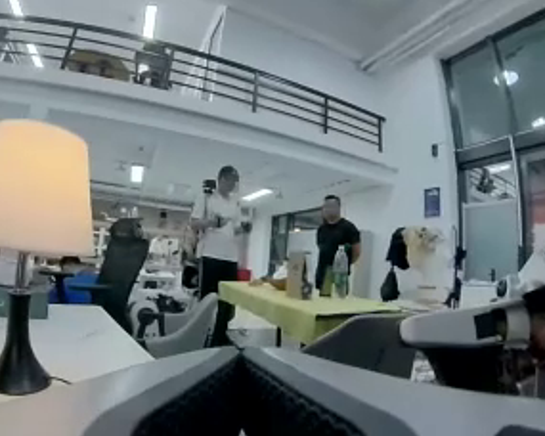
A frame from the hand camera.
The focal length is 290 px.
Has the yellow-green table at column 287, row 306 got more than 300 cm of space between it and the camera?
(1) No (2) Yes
1

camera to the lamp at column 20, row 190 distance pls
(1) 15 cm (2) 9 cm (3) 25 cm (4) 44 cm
3

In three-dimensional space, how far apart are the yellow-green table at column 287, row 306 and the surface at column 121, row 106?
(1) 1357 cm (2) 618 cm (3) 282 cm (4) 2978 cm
3

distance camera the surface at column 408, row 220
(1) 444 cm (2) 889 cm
1

